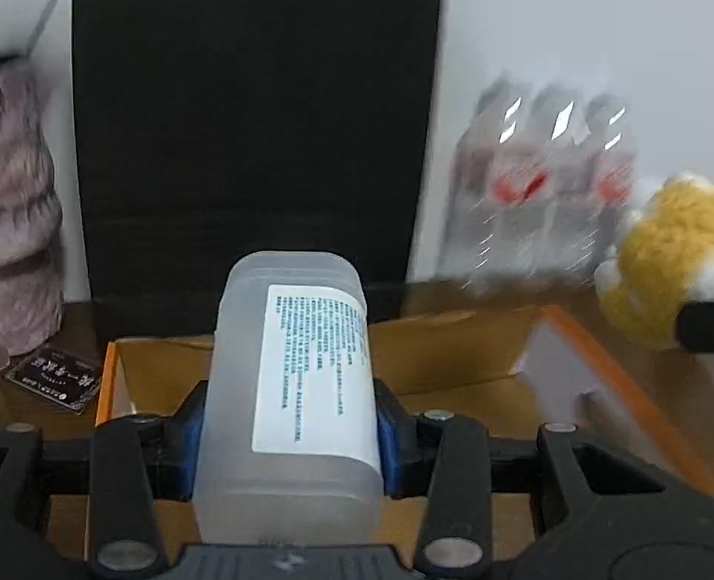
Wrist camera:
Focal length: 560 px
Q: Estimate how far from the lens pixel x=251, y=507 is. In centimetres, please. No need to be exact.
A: 10 cm from the camera.
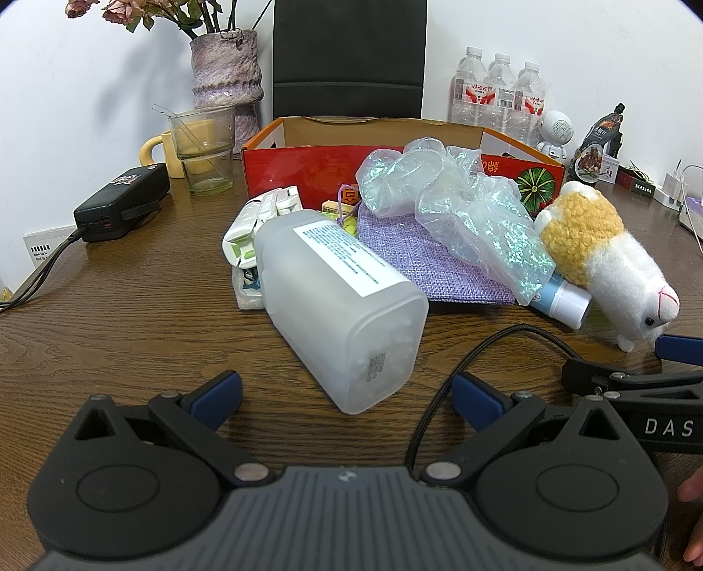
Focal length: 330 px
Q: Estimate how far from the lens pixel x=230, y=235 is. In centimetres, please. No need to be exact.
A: 19 cm from the camera.
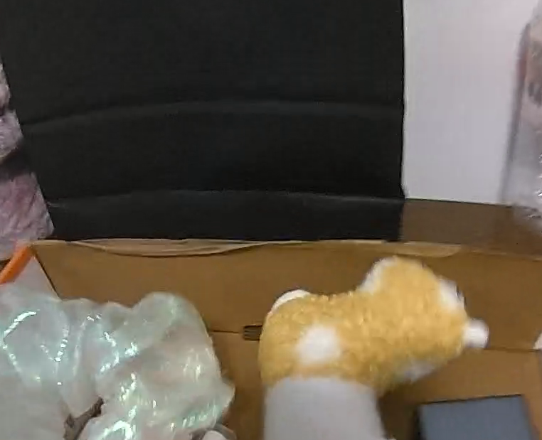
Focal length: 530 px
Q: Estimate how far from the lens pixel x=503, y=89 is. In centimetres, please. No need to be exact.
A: 37 cm from the camera.
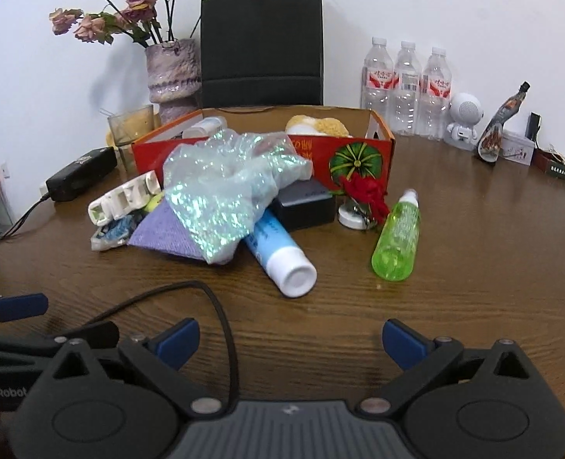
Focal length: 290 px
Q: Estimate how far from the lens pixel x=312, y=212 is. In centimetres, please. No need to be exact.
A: 26 cm from the camera.
